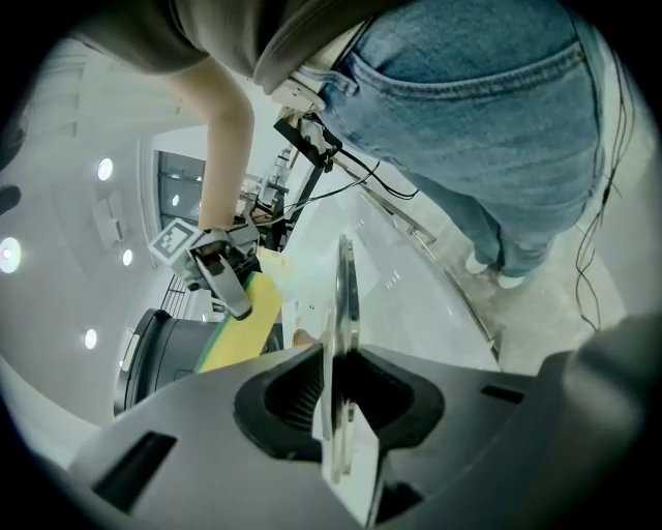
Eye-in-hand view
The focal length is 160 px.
Operator: quick check: the sponge at <243, 326> or point <408, 363> closer to cam?
Robot: point <408, 363>
Operator: Depth estimate for point <222, 249>, please. Report lengths in mm. No need to be exact. Digits only.
Robot: 190
Operator: How far does point <230, 321> lie from the point of view of this shot (mm)? No need to be exact. Digits only.
Robot: 144
Operator: Ranking point <215, 217> and point <211, 231> by distance from the camera, which comes out farther?
Robot: point <215, 217>
Operator: checking depth order, point <241, 259> or point <294, 287> nearer the camera?
Robot: point <241, 259>
Operator: Using depth, how far is point <408, 363> from the sponge at <243, 326> (mm)? No need to be exact. Digits only.
Robot: 155
Operator: What's the spatial distance between point <222, 249> and point <215, 217> (mm)? No need to be exact. Digits only.
Robot: 81
Operator: If you measured straight from point <294, 287> to point <211, 231> with a ruler, what would you get (mm)? No need to be exact. Digits only.
Robot: 390
